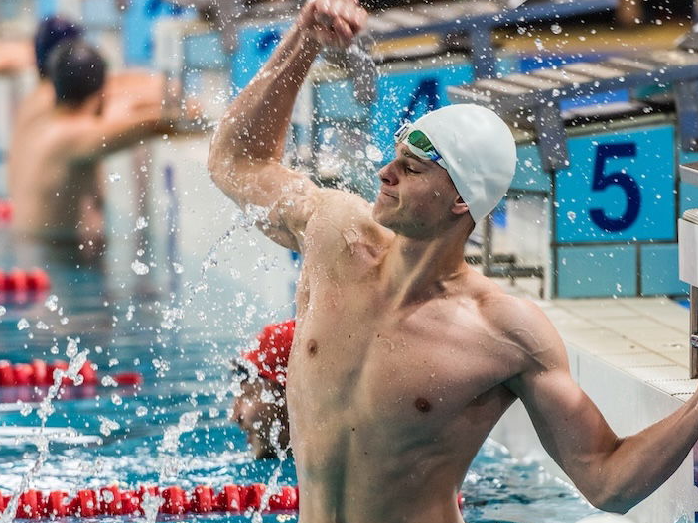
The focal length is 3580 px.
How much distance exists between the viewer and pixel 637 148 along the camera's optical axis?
1159 centimetres

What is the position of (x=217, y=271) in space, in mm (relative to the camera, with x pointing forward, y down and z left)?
(16287, 45, 596)

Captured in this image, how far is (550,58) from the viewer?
27.8m

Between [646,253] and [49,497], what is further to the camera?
[646,253]

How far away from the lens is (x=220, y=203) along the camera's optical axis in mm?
16134

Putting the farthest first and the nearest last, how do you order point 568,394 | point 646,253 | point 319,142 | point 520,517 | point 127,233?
point 127,233 > point 319,142 > point 646,253 > point 520,517 > point 568,394

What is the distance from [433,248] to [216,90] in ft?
33.2

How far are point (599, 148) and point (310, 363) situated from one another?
13.4 ft

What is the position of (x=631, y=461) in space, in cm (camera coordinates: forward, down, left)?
(717, 40, -57)

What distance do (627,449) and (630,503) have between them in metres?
0.12

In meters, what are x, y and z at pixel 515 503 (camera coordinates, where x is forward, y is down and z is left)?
(9.97, 0.68, -0.46)

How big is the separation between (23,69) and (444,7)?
9.56m

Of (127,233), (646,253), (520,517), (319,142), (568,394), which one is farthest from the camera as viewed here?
(127,233)

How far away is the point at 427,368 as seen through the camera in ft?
24.2

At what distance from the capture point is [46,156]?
17.2 m

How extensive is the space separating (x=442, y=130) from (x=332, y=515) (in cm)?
98

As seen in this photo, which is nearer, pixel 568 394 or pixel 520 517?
pixel 568 394

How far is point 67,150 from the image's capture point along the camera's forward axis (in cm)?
1707

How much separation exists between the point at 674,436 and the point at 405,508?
0.72 metres

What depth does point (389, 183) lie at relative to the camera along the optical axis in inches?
282

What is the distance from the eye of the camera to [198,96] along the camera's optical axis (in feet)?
59.2

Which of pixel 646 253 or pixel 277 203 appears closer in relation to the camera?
pixel 277 203

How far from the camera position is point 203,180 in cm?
1631
